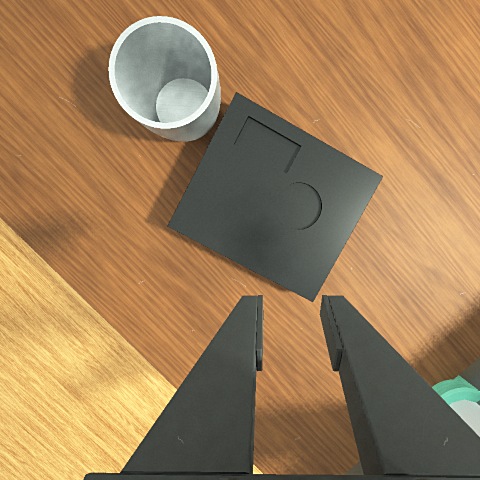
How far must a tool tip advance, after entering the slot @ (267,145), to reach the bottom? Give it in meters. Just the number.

0.004

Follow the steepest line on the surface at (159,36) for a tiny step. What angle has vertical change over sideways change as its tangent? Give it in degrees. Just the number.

89

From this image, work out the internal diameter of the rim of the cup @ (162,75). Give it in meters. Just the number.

0.085

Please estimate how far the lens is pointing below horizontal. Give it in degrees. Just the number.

84

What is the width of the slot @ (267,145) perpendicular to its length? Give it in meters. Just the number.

0.033

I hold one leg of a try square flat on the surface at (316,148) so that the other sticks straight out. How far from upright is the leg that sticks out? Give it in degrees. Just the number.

0

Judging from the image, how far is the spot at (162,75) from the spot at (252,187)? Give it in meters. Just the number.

0.162

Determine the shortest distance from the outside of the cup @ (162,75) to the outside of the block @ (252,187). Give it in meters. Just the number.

0.007

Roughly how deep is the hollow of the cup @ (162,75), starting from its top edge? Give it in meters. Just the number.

0.075

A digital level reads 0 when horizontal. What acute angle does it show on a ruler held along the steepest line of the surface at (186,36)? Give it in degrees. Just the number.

89

